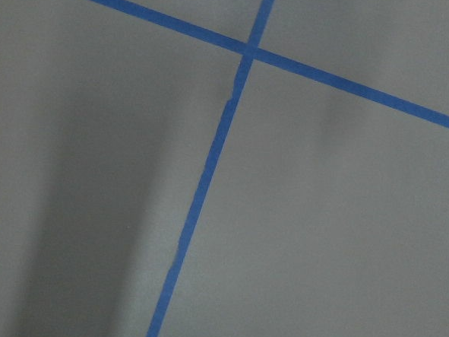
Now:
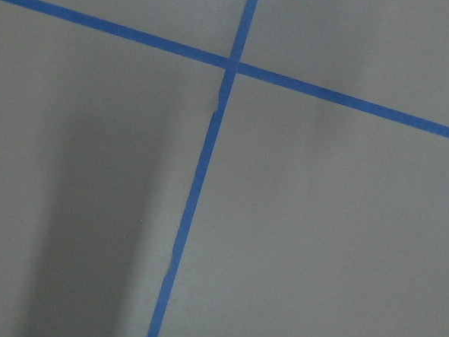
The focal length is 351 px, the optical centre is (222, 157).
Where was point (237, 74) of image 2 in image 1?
[254, 61]
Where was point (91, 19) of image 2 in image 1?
out of view
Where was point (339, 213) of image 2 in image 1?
[354, 211]
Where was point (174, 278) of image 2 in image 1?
[179, 271]
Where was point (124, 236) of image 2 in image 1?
[128, 226]
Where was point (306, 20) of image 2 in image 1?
[330, 5]
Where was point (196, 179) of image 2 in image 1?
[206, 170]
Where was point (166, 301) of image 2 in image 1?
[170, 295]
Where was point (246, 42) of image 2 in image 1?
[265, 27]
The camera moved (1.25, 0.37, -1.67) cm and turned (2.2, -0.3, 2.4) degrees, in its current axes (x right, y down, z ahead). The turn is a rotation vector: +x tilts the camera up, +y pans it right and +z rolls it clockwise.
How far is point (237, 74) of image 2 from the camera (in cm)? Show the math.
Same point in image 1: (254, 61)
Lens distortion: small
With the camera's turn undone = (254, 61) rotated by (-2.2, 0.3, -2.4) degrees = (252, 74)
Parallax in x = 252 - 237 = 15 px
Pixels from centre = 252 - 222 = 30 px
Depth = (focal length * move right - pixels from centre * move ahead) / parallax = (351 * 1.25 - 30 * (-1.67)) / 15 = (438.75 - (-50.1)) / 15 = 488.85 / 15 = 32.6 cm
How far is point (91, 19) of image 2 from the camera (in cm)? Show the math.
Same point in image 1: out of view, so can't triangulate
Depth ≈ 31.5 cm
